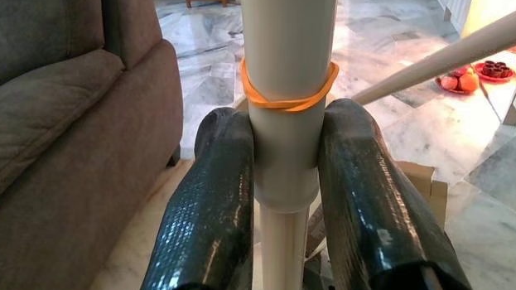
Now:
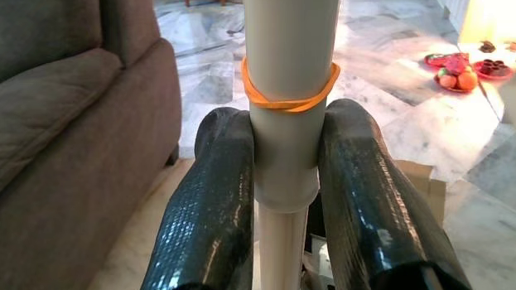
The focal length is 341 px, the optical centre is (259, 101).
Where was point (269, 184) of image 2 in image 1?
on the gripper
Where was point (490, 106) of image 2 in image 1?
[492, 107]
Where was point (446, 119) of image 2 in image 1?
[447, 121]
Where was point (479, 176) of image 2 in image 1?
[480, 178]
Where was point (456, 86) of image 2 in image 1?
[458, 87]
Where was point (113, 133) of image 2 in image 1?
[115, 134]
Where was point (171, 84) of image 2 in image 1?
[173, 85]
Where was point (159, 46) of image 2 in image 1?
[160, 47]
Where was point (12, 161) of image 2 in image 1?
[14, 161]
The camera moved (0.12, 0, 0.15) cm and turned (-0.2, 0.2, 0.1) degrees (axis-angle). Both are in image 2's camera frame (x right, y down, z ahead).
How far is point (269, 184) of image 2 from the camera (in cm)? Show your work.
Match in image 1: it moves with the camera, so can't triangulate
Depth by eye ≈ 10.1 cm
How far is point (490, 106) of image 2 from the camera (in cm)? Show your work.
Match in image 1: (492, 107)
Lens distortion: small
Corrected for the turn = (492, 107) rotated by (0.2, -0.2, -0.1) degrees = (490, 105)
Parallax in y = 105 - 106 = -1 px, too small to triangulate
Depth by eye ≈ 133.2 cm
